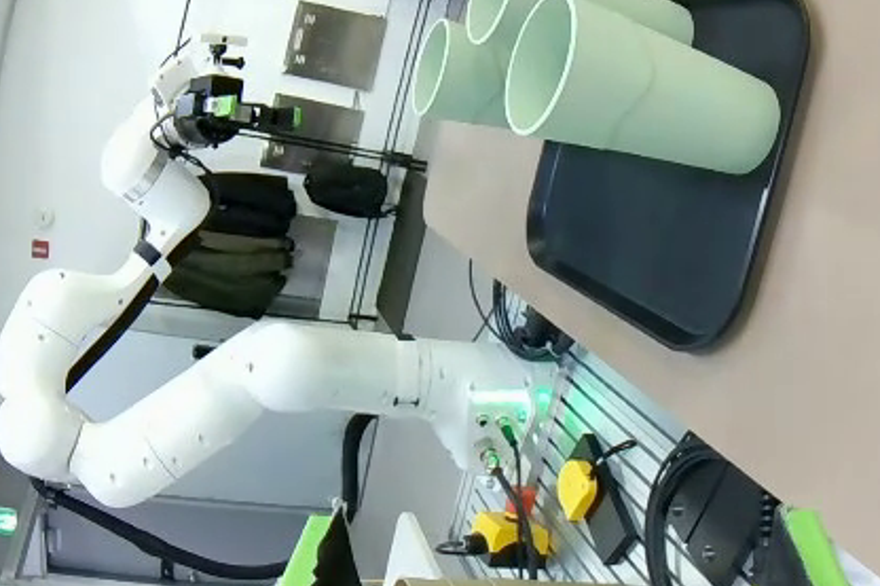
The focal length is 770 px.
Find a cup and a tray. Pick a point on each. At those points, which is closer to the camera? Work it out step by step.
Cup: pixel (603, 81), depth ~ 39.9 cm
Tray: pixel (658, 240), depth ~ 57.6 cm
Comparison: 39.9 < 57.6
Closer: cup
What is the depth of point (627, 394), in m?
0.852
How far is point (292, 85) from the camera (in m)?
4.049
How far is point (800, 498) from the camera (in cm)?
41.4
